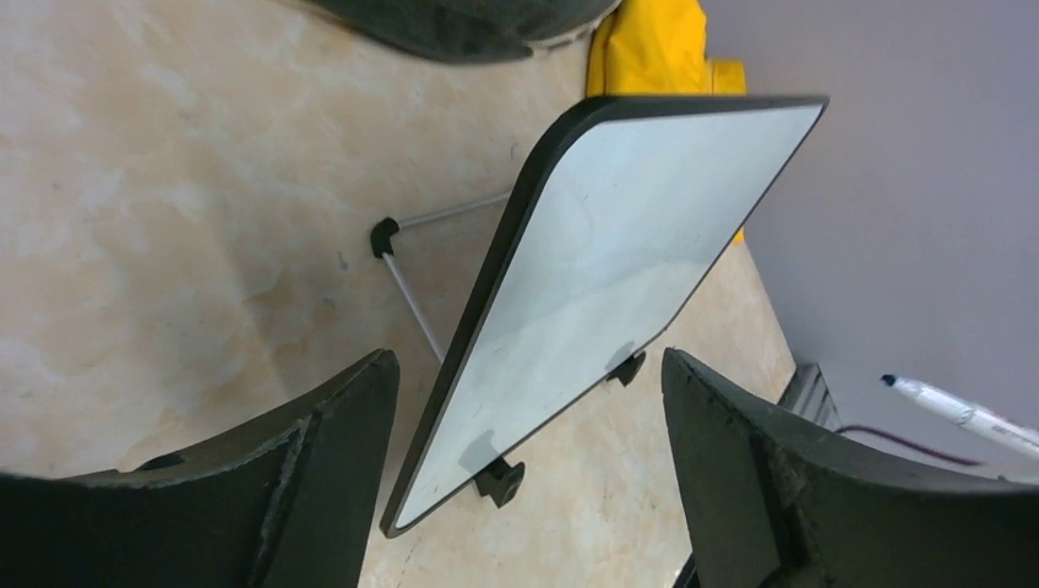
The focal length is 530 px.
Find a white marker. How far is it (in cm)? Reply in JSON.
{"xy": [972, 417], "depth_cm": 17.4}
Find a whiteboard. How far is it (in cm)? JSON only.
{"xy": [651, 170], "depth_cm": 17.7}
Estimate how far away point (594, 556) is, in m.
0.358
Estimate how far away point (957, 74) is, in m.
0.609
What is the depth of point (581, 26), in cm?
41.4
